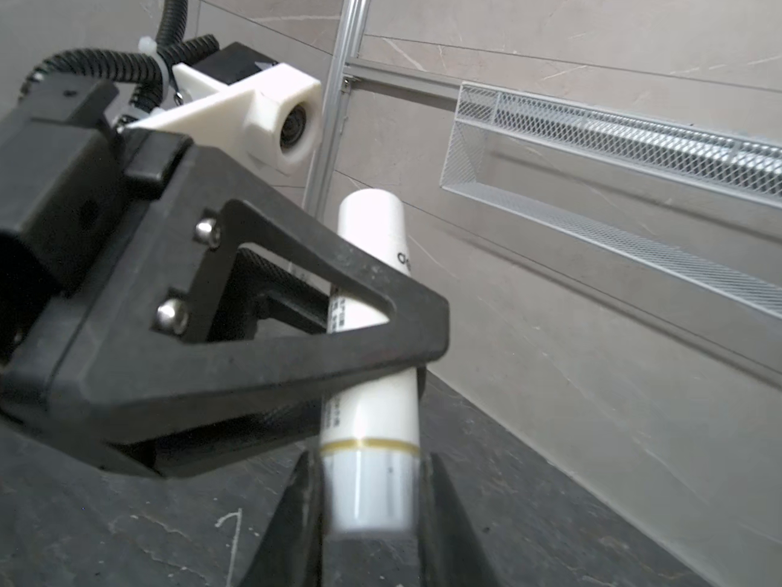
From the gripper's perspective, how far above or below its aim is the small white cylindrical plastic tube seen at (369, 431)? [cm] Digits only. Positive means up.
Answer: 0.9
